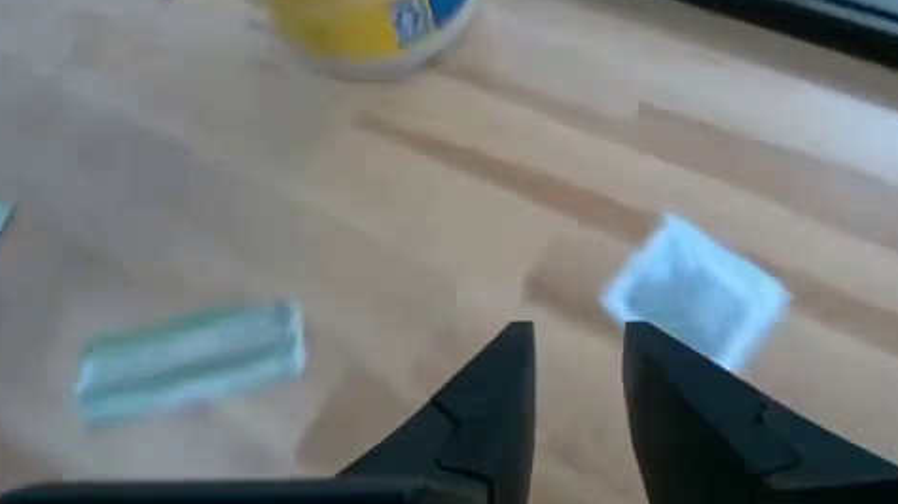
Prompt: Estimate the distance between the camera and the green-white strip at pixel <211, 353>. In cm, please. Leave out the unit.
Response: 23.9

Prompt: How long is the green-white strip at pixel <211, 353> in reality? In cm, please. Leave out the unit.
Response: 9.0

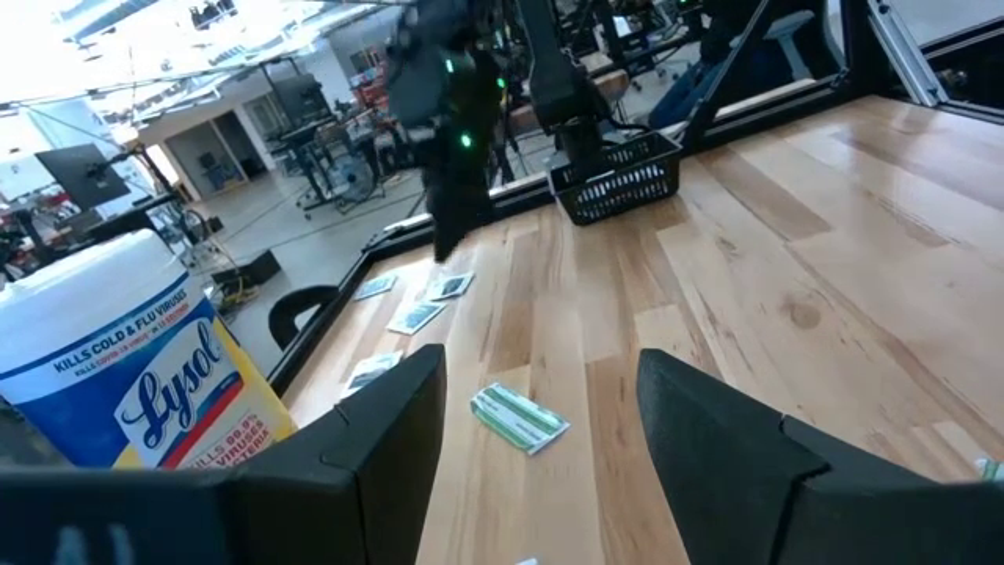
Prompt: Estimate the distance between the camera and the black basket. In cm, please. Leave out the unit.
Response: 63.9

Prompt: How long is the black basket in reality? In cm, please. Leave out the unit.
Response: 15.4

